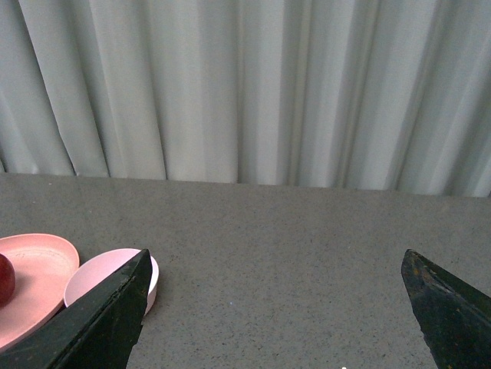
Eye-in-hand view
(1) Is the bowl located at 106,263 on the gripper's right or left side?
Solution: left
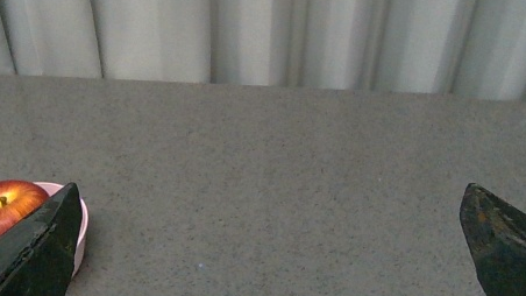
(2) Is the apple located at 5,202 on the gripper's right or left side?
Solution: left
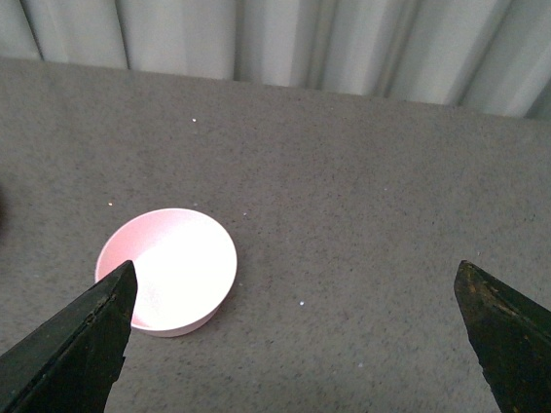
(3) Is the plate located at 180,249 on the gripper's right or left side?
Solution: left
